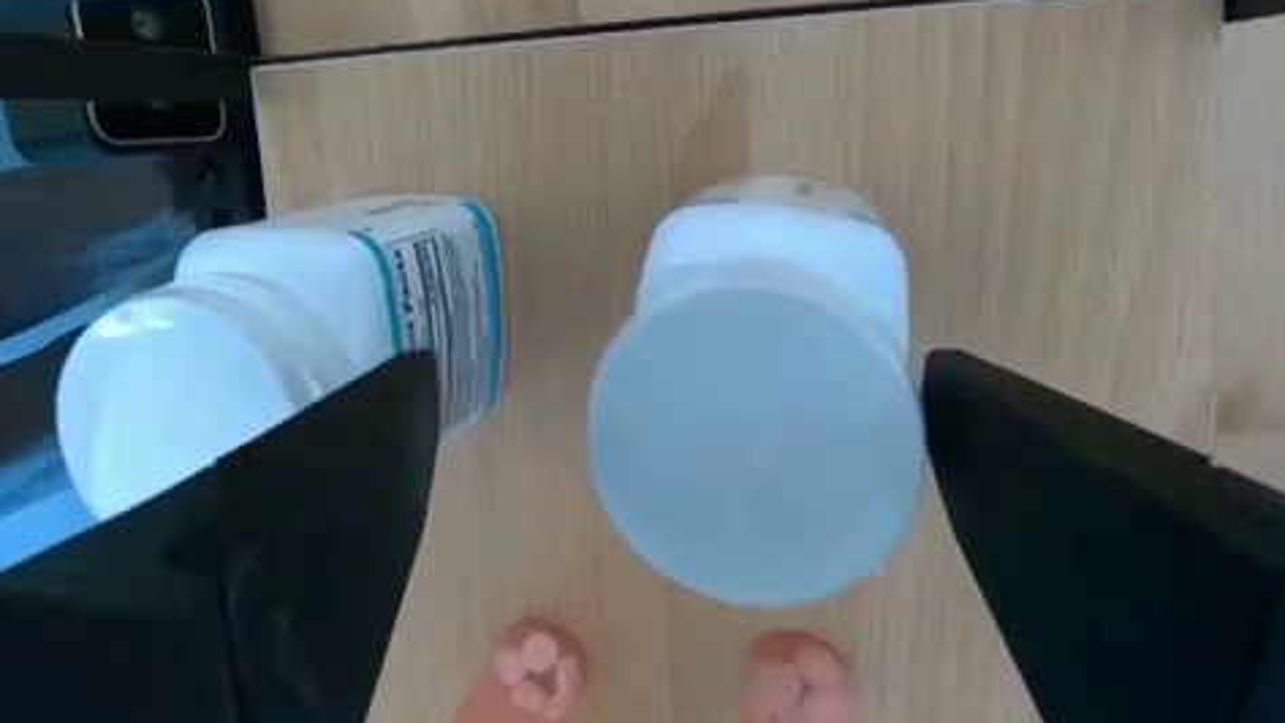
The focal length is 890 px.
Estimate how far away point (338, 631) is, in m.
0.075
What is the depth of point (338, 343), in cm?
12.9
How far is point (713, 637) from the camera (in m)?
0.196
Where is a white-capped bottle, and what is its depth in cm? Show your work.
Pixel: (759, 428)
Opposite edges: (589, 411), (913, 376)
Size in the image = sqrt((913 - 589)^2 + (411 - 376)^2) = 326 px
Physical size: about 3.7 cm
Distance = focal length * physical size / size in the image = 890 * 3.7 / 326 = 10.1 cm
